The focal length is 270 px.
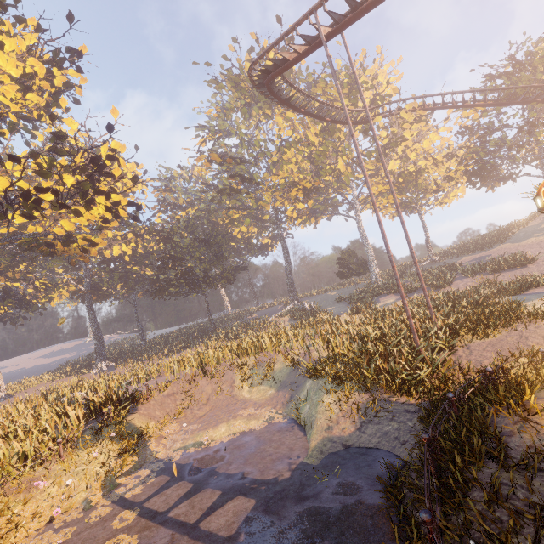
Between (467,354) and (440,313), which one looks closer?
(467,354)

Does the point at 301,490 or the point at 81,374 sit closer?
the point at 301,490

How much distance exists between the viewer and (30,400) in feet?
59.5

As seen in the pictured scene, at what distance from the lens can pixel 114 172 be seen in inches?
766

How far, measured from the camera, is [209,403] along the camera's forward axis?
14.6 meters

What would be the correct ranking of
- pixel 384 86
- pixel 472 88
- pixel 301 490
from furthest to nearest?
pixel 384 86, pixel 472 88, pixel 301 490

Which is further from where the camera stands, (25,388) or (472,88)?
(25,388)

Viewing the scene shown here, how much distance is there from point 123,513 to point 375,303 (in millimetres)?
26821

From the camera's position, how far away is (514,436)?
504 cm

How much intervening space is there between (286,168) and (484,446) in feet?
110

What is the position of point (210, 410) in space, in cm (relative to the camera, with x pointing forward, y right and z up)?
(1402, -318, -712)

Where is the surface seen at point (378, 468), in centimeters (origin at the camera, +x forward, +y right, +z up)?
(684, 268, -495)

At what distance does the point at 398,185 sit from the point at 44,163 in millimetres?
39110

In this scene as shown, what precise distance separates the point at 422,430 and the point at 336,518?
11.0 ft

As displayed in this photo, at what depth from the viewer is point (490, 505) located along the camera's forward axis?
13.3 feet

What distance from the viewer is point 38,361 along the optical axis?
66.7m

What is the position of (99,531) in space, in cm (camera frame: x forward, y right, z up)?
(709, -451, -677)

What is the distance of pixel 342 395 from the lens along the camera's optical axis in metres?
9.69

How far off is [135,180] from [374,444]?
71.2 ft

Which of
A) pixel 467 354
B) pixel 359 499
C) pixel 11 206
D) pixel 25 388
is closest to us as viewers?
pixel 359 499

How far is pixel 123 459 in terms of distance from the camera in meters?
10.2

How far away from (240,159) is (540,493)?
37497mm

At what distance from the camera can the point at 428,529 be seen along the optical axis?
357 cm
